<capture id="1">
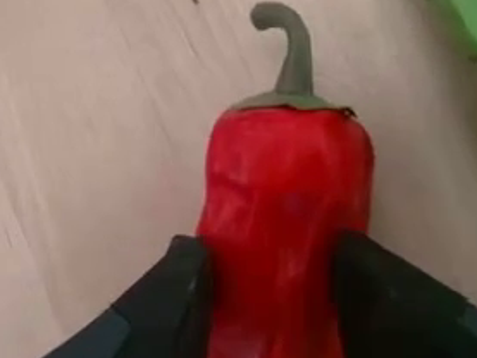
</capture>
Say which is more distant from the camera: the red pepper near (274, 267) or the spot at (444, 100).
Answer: The spot at (444, 100)
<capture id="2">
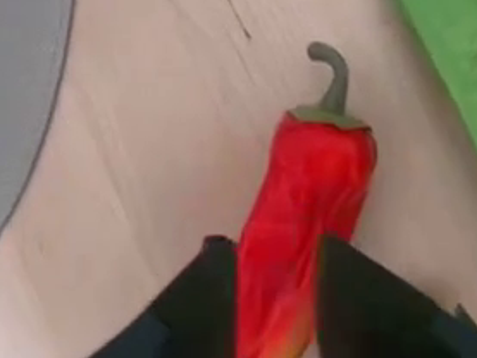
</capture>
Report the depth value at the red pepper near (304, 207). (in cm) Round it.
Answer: ~16 cm
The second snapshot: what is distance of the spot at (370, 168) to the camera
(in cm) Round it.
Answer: ~16 cm
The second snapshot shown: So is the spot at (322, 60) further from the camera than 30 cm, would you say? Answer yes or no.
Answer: No
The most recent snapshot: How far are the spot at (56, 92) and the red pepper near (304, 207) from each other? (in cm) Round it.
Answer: ~10 cm
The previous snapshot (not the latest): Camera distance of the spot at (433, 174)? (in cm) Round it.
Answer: ~12 cm
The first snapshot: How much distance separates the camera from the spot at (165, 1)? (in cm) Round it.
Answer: ~13 cm
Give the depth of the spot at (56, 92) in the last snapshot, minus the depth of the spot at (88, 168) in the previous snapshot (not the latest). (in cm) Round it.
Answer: 7 cm
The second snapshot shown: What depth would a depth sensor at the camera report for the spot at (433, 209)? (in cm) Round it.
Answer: ~18 cm
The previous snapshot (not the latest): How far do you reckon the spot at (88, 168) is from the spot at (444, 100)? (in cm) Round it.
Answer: ~8 cm
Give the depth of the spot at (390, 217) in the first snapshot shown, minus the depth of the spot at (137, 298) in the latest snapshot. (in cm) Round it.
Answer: -8 cm
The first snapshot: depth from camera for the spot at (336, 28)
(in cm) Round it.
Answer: ~12 cm
